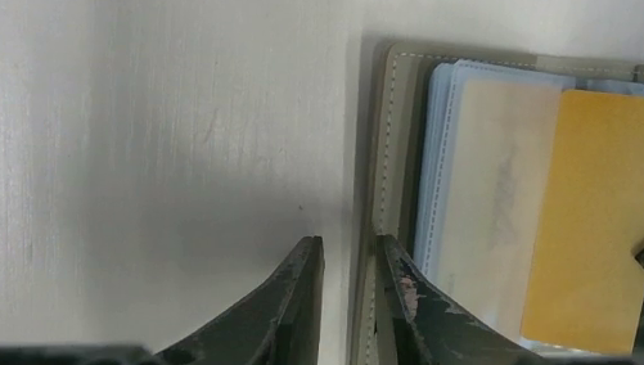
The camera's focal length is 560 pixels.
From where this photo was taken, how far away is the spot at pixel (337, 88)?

146 mm

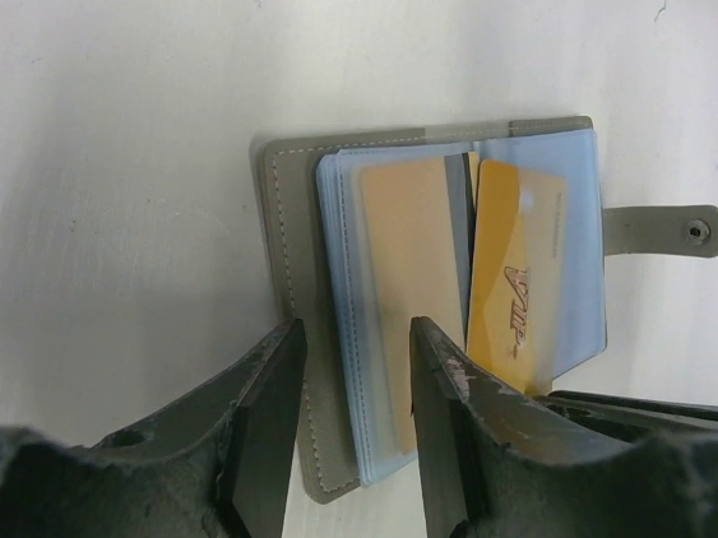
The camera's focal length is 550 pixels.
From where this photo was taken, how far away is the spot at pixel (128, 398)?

126 mm

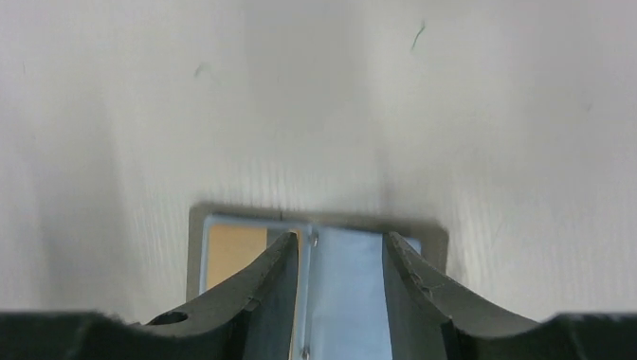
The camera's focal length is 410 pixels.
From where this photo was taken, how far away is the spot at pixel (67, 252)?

281 mm

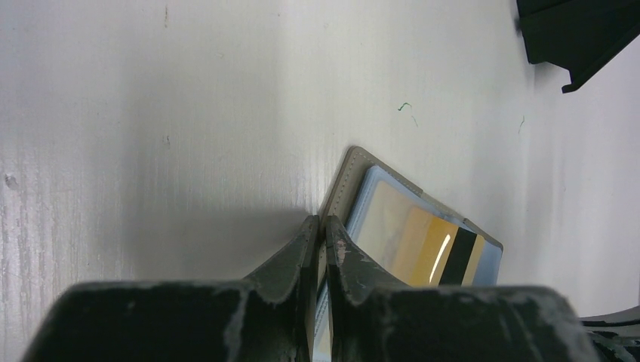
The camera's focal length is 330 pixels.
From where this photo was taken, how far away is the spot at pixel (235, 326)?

31 mm

